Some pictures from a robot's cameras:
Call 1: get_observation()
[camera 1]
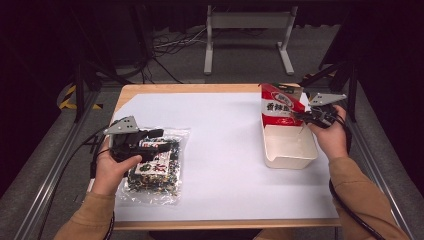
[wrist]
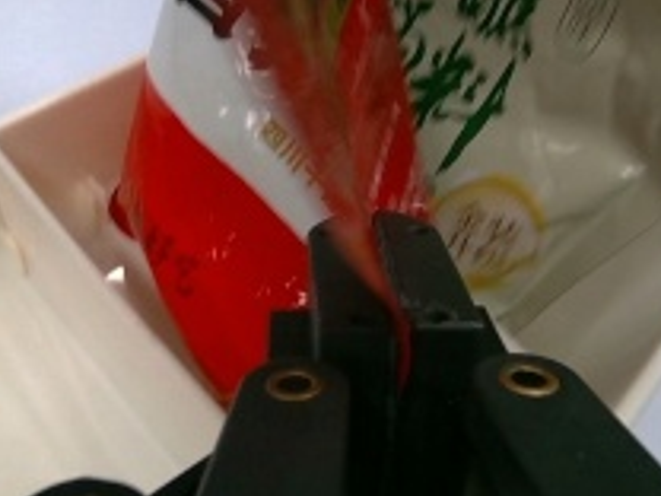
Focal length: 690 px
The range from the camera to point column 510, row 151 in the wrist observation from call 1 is fifteen centimetres.
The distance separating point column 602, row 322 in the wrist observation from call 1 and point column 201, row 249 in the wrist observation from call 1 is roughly nine centimetres.
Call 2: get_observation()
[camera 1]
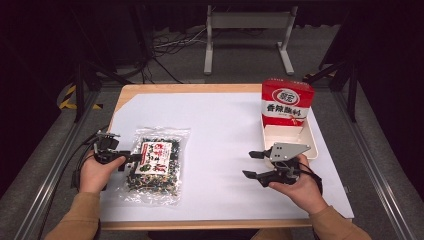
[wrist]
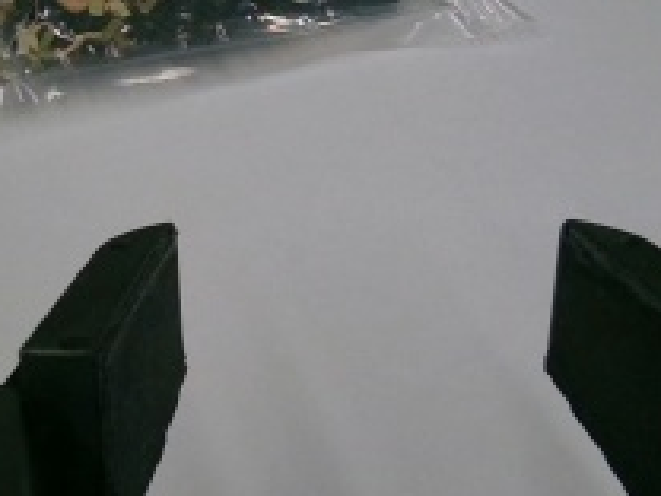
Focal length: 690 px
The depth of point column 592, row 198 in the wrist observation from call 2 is twenty-six centimetres.
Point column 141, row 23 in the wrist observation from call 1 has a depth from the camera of twenty-six centimetres.
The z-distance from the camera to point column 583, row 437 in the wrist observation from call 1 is six centimetres.
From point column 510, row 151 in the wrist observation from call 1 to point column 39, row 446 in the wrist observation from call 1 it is fourteen centimetres.
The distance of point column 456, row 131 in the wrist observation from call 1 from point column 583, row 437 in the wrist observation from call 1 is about ten centimetres.
